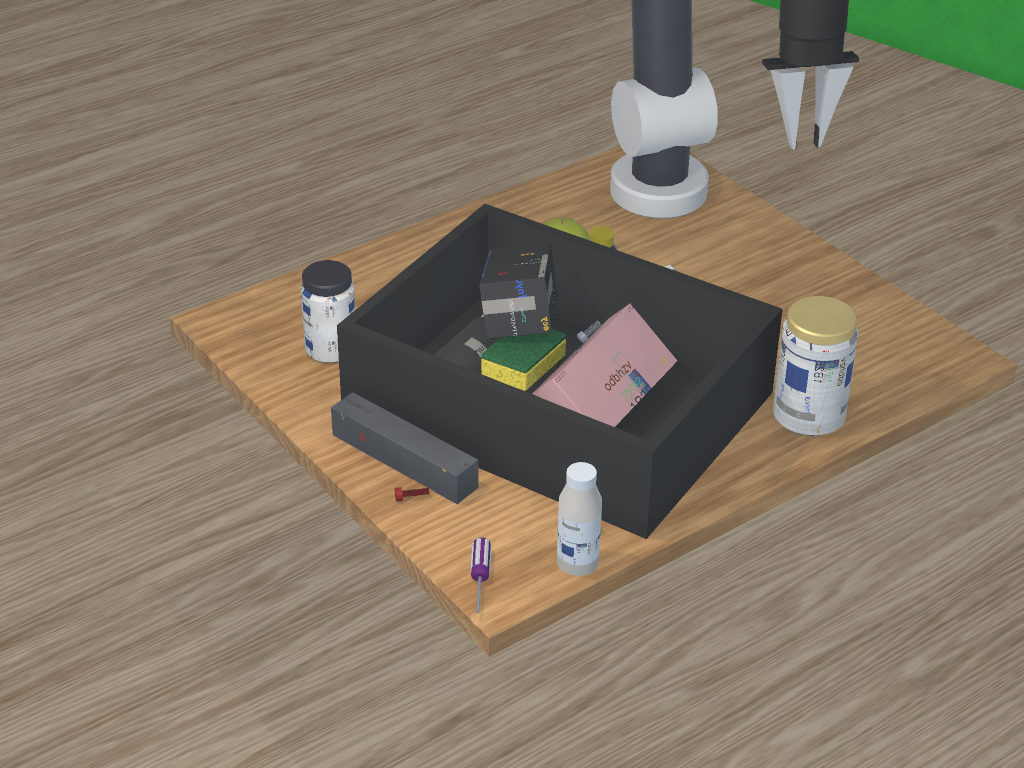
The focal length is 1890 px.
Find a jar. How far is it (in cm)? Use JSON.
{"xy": [325, 307], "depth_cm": 218.1}
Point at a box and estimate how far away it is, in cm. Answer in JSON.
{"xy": [610, 369], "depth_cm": 212.1}
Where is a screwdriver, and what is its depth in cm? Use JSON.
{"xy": [480, 563], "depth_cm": 194.2}
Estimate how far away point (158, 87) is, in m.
4.48
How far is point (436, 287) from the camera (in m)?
2.23
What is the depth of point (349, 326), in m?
2.09
